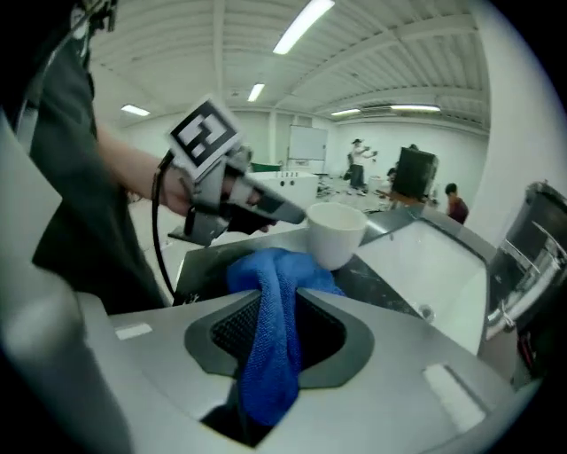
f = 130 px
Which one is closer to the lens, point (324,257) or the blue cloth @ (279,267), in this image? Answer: the blue cloth @ (279,267)
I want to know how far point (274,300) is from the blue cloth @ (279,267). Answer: 29 mm
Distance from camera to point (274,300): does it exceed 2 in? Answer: yes
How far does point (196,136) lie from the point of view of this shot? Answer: 95 mm
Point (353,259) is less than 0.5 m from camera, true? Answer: yes
